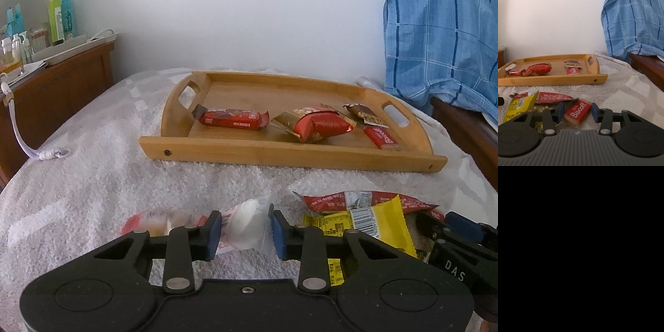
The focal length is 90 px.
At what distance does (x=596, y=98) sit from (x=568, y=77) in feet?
0.26

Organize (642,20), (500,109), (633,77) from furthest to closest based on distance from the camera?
(642,20) → (633,77) → (500,109)

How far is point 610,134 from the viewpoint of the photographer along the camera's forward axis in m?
0.06

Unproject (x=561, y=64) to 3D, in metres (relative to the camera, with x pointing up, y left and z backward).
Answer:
(0.074, 0.077, -0.364)

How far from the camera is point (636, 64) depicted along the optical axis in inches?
19.19

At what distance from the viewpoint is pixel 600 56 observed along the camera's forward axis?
1.775 feet

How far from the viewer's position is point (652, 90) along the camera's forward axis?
22.8 cm

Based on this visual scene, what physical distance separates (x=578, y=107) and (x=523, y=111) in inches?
3.71

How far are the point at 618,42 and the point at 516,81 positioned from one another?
61.9 centimetres

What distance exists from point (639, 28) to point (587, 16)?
14.12 inches

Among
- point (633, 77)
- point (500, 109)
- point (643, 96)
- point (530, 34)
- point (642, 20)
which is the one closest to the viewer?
point (500, 109)

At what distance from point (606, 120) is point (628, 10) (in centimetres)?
63.9

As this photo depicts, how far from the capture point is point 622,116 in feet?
0.26

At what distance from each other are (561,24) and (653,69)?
0.63 metres

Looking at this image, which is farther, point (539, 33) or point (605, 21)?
point (539, 33)

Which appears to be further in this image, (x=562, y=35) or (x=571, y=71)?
(x=562, y=35)

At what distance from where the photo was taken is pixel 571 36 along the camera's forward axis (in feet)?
2.04

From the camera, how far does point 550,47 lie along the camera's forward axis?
65.4 cm

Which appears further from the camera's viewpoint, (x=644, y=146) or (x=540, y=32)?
(x=540, y=32)

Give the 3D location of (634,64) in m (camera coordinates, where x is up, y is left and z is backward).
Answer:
(0.111, -0.336, -0.515)

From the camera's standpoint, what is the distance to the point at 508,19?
0.48 m

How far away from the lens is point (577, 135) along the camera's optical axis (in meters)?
0.05

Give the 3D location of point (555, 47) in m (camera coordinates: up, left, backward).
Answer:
(0.264, 0.191, -0.656)
